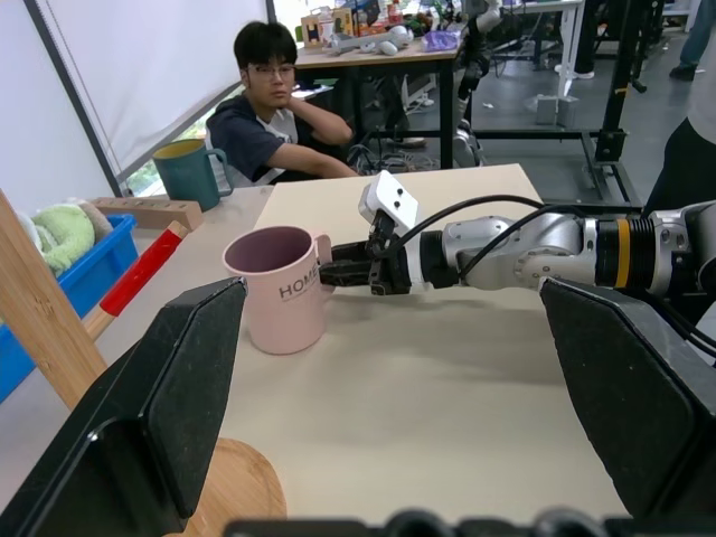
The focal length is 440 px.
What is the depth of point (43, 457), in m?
0.06
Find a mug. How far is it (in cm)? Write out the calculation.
Location: (280, 318)
Edges: (268, 228), (310, 344)
Apparent span = √((310 - 268)² + (344 - 228)²) = 123 px
Physical span ≈ 12.2 cm
Depth = focal length × physical span / apparent span = 440 × 12.2 / 123 = 43.6 cm
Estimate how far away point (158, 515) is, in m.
0.07
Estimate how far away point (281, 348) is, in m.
0.42
